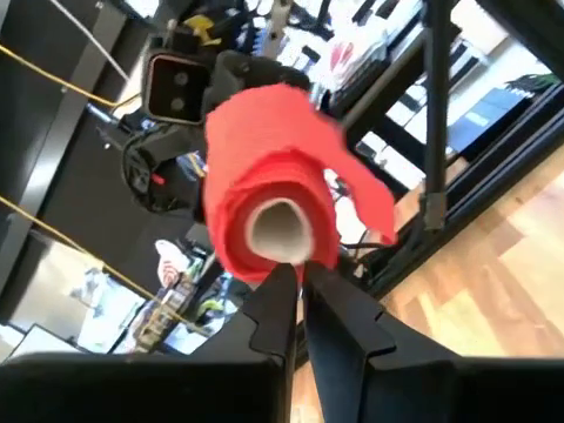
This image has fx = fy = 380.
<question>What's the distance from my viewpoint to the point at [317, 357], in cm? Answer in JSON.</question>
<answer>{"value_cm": 8.6}</answer>
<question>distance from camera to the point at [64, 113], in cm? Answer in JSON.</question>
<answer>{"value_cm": 323.4}</answer>
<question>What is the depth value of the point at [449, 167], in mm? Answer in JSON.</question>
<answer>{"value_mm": 562}</answer>
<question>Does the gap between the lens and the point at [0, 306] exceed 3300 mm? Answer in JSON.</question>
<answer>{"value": true}</answer>
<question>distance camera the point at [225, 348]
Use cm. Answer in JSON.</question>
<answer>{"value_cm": 5.9}</answer>
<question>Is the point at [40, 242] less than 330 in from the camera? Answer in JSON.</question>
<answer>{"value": true}</answer>
